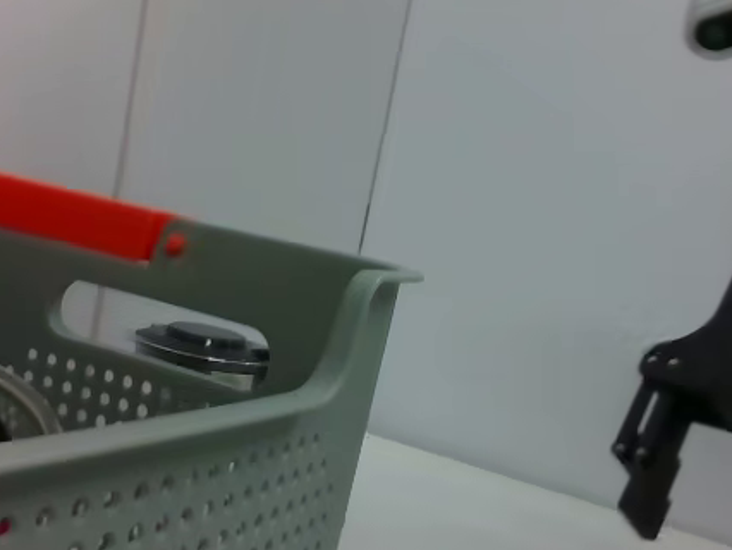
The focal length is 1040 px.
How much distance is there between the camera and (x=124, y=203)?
17.86 inches

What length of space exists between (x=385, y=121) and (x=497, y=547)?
442 mm

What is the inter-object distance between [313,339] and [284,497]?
104mm

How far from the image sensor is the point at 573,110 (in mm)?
934

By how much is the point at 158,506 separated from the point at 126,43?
0.437 meters

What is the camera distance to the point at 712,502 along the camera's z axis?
0.873 m

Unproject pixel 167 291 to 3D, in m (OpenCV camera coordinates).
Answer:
(-0.084, 0.007, 0.441)

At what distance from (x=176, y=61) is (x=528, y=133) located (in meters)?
0.381

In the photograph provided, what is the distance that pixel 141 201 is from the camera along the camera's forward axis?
666 millimetres

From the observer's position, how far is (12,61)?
544 millimetres

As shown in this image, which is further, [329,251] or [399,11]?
[399,11]

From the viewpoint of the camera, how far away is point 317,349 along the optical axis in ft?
1.321

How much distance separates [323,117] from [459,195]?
161 millimetres

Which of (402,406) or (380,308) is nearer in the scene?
(380,308)

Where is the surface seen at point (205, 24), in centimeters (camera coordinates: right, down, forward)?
(-10.6, -16.4, 69.8)

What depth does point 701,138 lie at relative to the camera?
0.892 metres

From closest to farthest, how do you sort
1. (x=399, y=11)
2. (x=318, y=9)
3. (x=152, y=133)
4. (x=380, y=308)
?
(x=380, y=308)
(x=152, y=133)
(x=318, y=9)
(x=399, y=11)

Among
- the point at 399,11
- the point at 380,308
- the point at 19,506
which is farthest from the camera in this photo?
the point at 399,11

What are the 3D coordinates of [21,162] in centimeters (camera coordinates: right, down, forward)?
(-18.4, -6.0, 56.1)

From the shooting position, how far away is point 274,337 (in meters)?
0.413

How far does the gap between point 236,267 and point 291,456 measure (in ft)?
0.442

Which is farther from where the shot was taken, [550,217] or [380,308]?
[550,217]

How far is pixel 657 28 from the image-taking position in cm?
90.9
